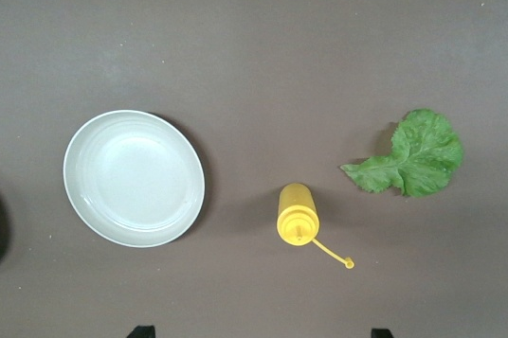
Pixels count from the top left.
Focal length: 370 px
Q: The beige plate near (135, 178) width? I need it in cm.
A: 19.8
